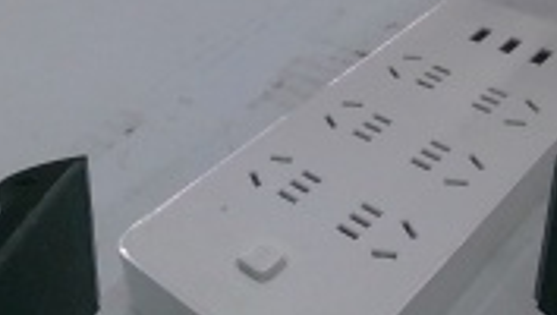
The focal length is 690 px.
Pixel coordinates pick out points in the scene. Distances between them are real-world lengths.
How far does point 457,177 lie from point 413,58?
7.6 centimetres

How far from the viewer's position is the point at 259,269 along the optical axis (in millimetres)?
203

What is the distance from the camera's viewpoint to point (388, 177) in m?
0.237

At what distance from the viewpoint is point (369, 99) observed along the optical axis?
0.273 m

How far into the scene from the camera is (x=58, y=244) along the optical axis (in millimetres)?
92

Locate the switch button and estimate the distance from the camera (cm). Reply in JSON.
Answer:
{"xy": [262, 259], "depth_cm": 20.6}

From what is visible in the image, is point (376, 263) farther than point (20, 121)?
No

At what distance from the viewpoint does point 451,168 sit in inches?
9.45

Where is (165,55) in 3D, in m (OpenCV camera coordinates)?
(-0.059, -0.053, 0.358)

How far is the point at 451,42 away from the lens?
302 millimetres

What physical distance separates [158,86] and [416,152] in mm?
145

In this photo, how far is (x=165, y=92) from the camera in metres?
0.332

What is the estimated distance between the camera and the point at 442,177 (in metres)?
0.236

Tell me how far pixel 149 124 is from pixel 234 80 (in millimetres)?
51

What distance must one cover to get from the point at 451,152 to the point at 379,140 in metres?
0.026

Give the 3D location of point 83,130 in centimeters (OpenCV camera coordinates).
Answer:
(-9.0, -1.2, 31.2)

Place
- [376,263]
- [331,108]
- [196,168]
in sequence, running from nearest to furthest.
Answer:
[376,263]
[331,108]
[196,168]

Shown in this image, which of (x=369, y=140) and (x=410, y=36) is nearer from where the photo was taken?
(x=369, y=140)
